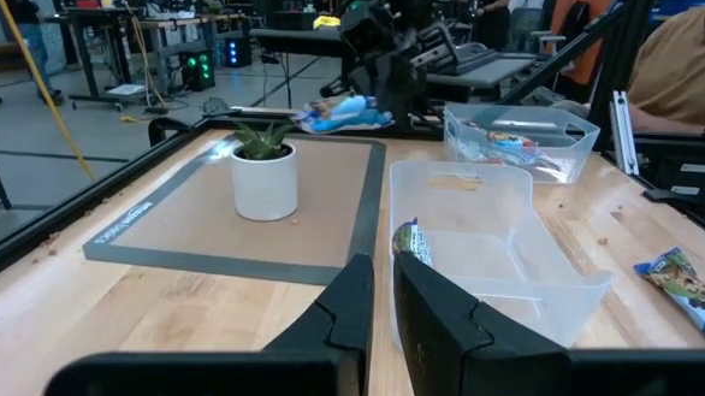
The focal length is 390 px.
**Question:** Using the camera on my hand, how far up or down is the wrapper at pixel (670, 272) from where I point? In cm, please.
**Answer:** Down 12.5 cm.

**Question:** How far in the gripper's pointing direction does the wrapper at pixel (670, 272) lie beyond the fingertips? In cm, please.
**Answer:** 20.4 cm.

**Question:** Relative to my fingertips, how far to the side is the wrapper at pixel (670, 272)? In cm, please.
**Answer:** Right 28.0 cm.

